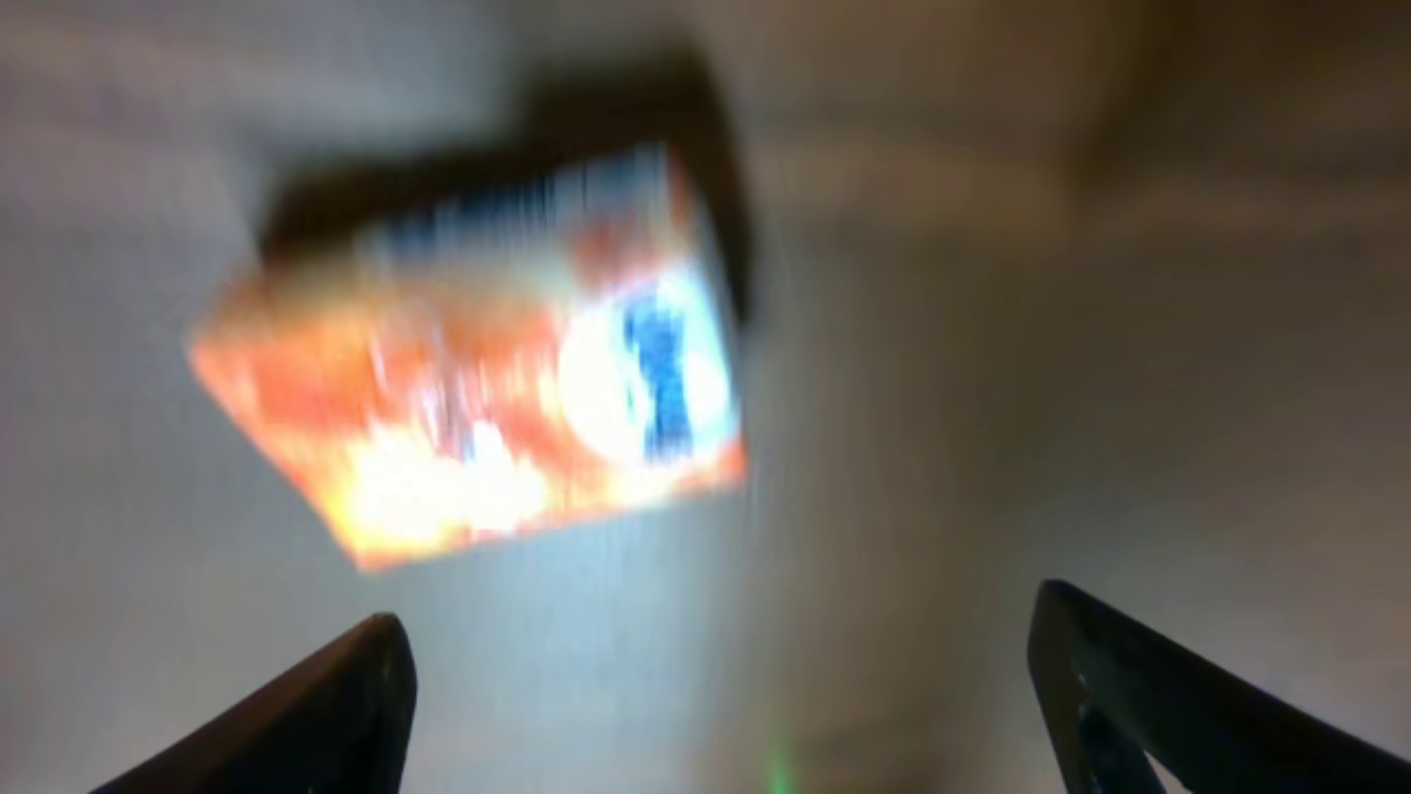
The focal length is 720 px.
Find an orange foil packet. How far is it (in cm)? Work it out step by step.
Location: (468, 371)
Edges: (252, 440), (721, 306)
Span in the image = √((721 − 252)² + (440 − 306)²) = 488 px
Physical span ≈ 7.2 cm
Distance = focal length × physical span ÷ span in the image = 720 × 7.2 ÷ 488 = 10.6 cm
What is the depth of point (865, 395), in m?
0.152
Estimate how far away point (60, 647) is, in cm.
18.7
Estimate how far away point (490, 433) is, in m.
0.107
